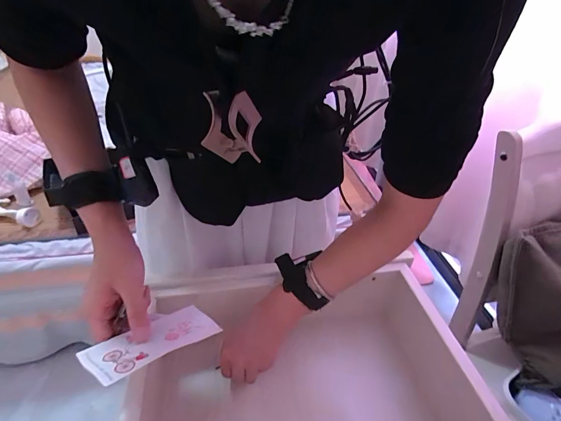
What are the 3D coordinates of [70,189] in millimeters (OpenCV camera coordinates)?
(-222, -23, 369)

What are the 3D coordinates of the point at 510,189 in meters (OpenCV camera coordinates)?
(0.432, -0.039, 0.602)

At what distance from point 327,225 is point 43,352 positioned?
1091 mm

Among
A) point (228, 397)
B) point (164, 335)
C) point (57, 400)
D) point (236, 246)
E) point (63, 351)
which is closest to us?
point (164, 335)

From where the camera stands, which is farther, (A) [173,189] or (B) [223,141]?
(A) [173,189]

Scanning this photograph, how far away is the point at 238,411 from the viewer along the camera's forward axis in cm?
46.0

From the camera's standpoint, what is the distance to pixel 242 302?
470 mm

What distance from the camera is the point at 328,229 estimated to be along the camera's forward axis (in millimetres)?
567

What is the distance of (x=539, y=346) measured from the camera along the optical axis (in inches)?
24.00

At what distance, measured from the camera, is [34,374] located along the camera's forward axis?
1.08m

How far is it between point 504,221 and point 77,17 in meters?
0.72

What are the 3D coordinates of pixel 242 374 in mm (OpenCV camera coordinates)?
(-50, 220, 451)

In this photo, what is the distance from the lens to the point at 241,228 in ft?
1.79

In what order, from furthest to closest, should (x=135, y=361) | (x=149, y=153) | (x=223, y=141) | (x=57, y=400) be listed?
(x=57, y=400), (x=149, y=153), (x=135, y=361), (x=223, y=141)

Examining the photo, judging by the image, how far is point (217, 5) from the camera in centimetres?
18.5

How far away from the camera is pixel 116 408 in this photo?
0.99 meters

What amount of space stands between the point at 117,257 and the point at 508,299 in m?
0.66

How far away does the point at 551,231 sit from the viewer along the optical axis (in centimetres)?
62.2

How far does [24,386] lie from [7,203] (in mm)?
561

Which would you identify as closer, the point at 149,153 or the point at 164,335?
the point at 164,335

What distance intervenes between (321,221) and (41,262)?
80.4 centimetres

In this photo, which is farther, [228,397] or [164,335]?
[228,397]

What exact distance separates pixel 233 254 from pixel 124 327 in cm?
23.6
